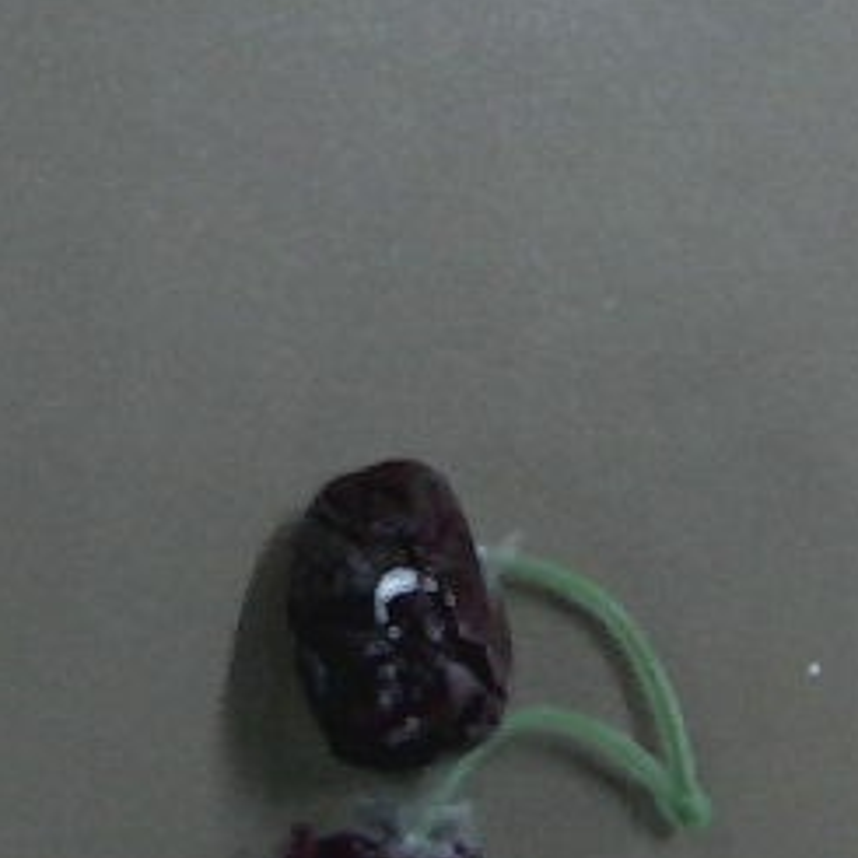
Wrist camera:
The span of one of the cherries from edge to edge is 2.0 cm.
